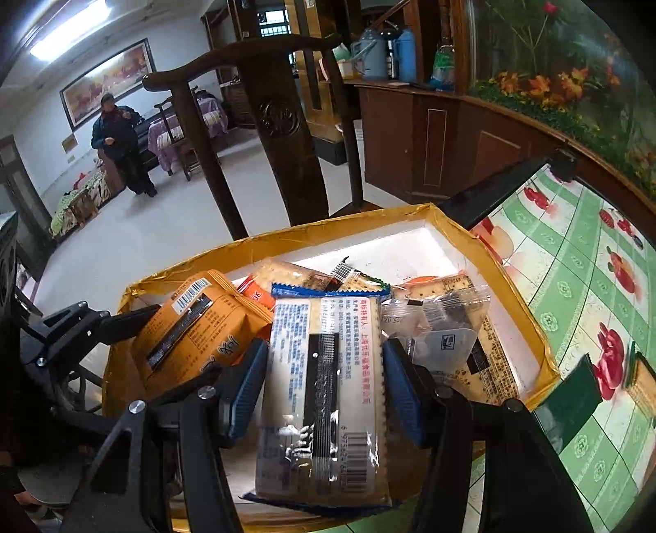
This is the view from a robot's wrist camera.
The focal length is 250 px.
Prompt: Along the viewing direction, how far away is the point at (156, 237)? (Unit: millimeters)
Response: 1641 millimeters

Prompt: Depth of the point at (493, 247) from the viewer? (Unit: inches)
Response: 8.6 inches

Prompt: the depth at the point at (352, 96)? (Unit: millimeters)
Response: 1452 millimeters

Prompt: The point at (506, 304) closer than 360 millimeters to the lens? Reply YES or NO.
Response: YES

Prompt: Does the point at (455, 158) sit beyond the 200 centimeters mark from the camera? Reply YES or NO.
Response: NO

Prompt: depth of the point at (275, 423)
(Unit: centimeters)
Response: 8.8 centimeters

